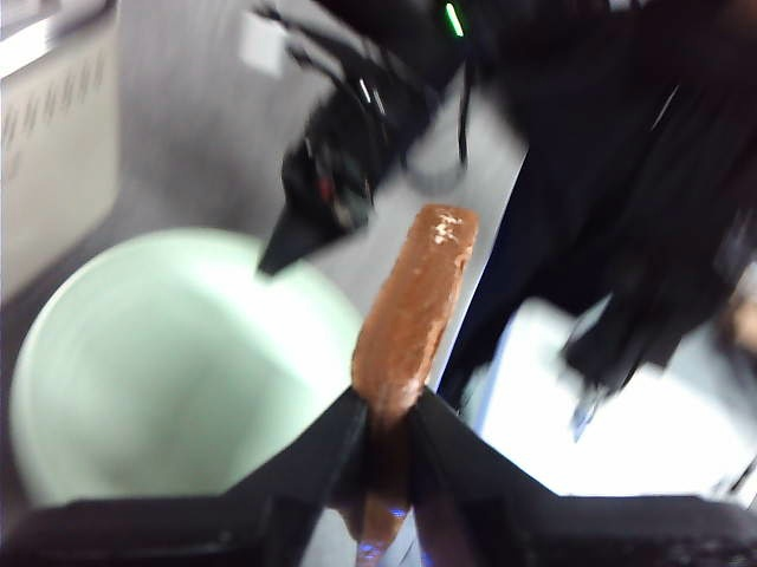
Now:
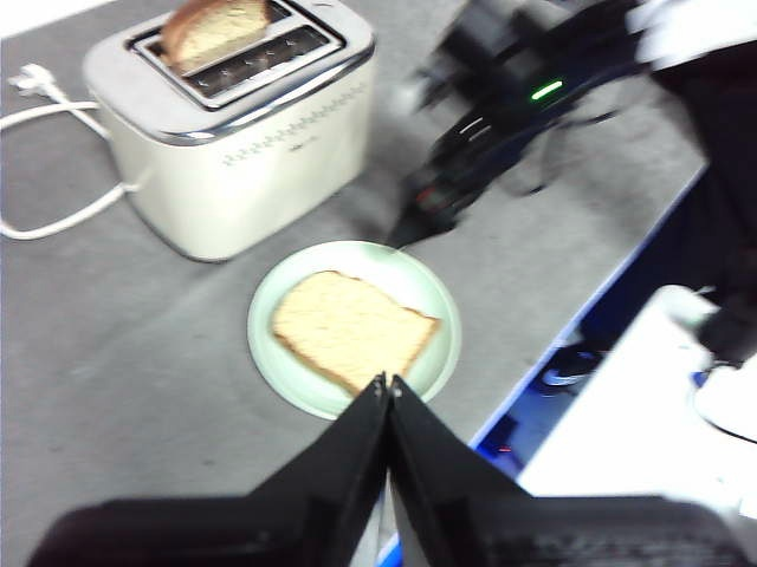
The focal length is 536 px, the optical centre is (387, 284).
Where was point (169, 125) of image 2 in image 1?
out of view
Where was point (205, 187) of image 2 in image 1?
out of view
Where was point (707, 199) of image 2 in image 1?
[524, 195]
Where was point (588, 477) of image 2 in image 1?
out of view
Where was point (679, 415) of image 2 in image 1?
[577, 462]
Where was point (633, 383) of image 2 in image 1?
[524, 436]
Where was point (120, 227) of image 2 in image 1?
out of view
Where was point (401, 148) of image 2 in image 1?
[177, 163]
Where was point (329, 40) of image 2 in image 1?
out of view
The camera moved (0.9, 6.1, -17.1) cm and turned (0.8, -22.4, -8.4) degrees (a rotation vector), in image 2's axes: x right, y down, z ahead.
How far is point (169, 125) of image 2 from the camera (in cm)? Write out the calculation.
Same point in image 1: out of view, so can't triangulate
Depth by eye ≈ 41.6 cm
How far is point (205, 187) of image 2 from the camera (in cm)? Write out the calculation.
Same point in image 1: out of view, so can't triangulate
Depth by eye ≈ 46.0 cm
